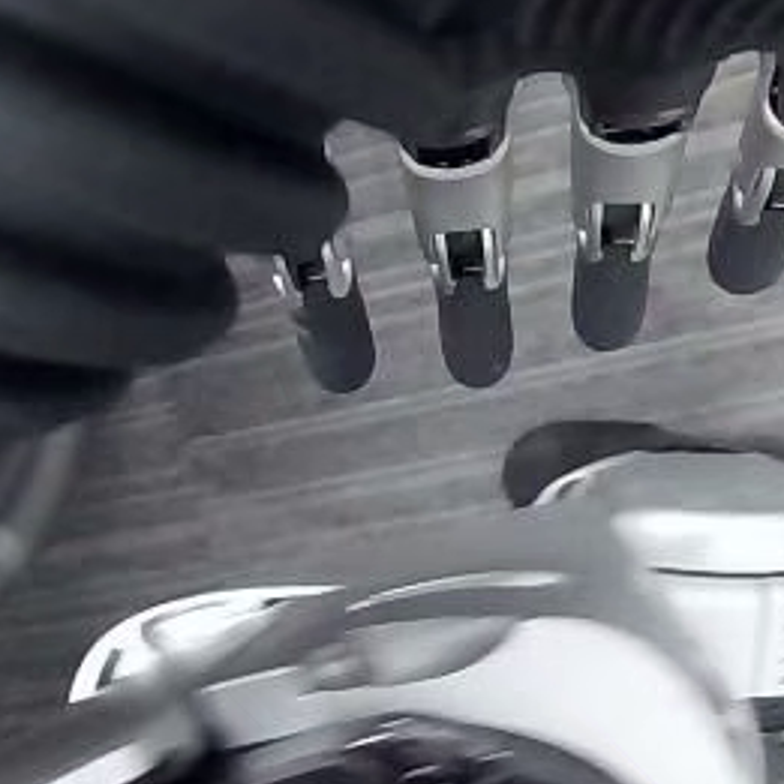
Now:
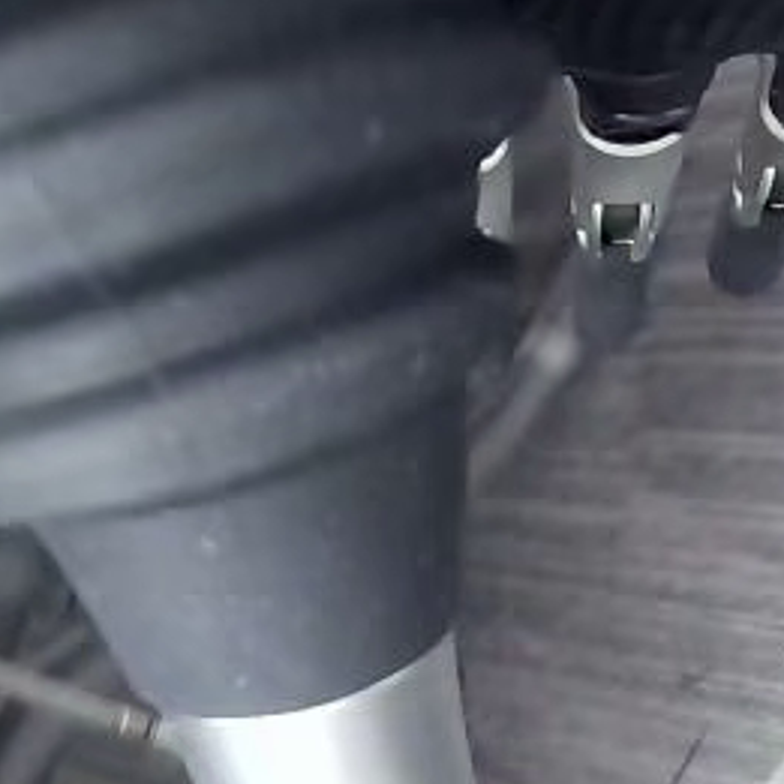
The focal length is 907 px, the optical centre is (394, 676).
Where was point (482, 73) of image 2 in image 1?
on the gripper
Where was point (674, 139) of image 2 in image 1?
on the gripper
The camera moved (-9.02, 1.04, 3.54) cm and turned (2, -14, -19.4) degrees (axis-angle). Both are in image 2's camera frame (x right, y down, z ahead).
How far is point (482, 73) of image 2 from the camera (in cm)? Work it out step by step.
Match in image 1: it moves with the camera, so can't triangulate
Depth by eye ≈ 4.3 cm
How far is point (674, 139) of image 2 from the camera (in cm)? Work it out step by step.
Match in image 1: it moves with the camera, so can't triangulate
Depth by eye ≈ 17.3 cm
